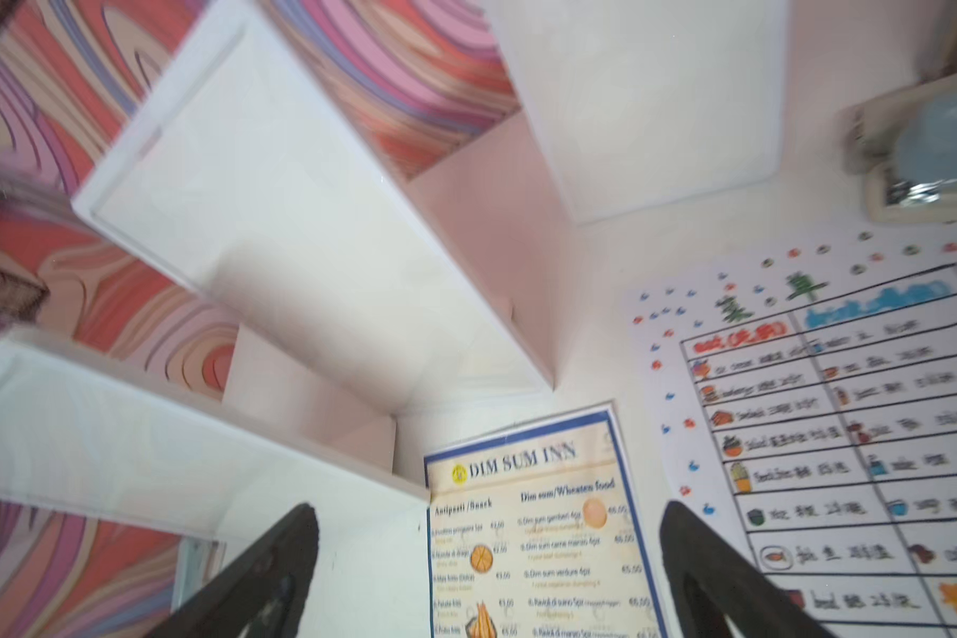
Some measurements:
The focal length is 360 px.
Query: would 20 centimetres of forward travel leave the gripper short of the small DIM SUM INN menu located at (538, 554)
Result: nope
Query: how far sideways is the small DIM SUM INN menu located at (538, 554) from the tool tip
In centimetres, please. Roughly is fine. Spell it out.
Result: right by four centimetres
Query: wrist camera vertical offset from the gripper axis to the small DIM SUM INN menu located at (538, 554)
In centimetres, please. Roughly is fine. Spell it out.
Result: down by twenty centimetres
